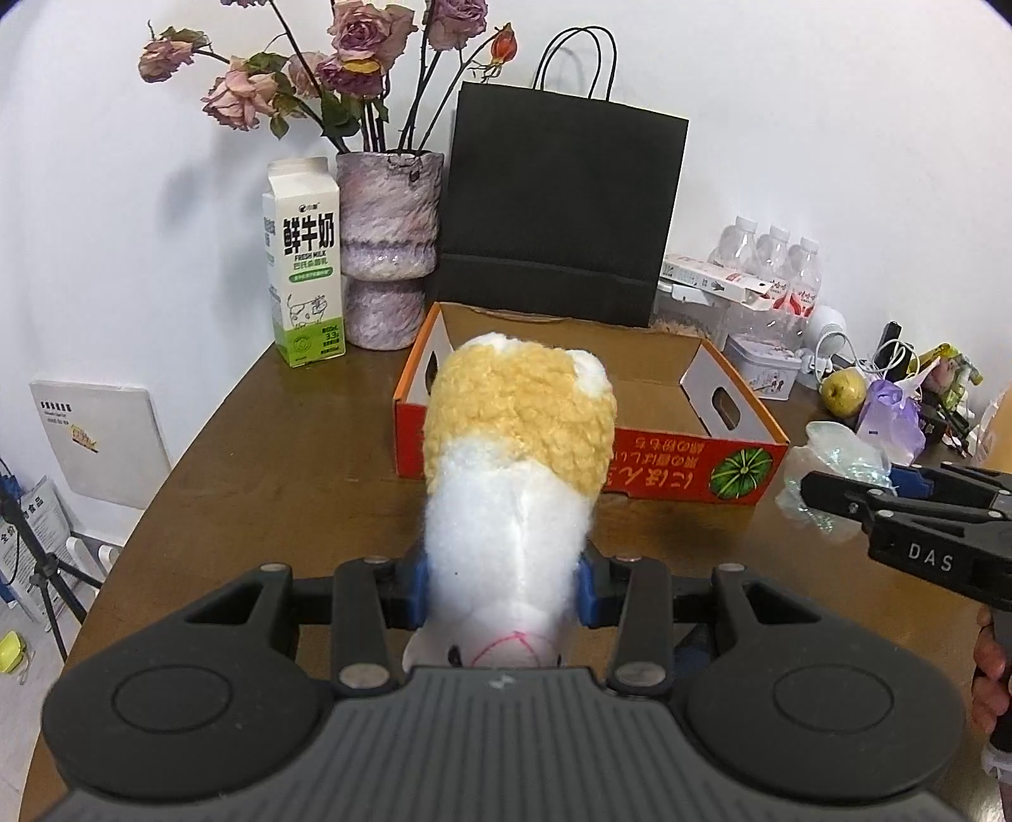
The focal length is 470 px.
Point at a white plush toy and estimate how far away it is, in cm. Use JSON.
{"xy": [518, 418], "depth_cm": 12.2}
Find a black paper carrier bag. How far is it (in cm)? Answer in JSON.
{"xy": [560, 186], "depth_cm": 46.4}
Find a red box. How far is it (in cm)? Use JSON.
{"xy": [672, 460], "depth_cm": 35.5}
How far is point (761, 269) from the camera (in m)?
0.587
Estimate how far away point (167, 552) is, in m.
0.269
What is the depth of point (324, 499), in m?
0.341
